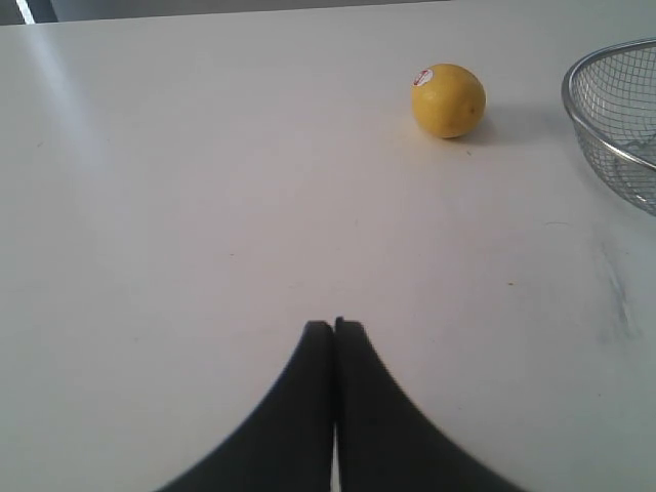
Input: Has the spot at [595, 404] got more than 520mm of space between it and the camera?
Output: No.
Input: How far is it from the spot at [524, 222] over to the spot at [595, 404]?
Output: 131mm.
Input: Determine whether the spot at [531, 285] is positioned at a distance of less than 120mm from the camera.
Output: No.
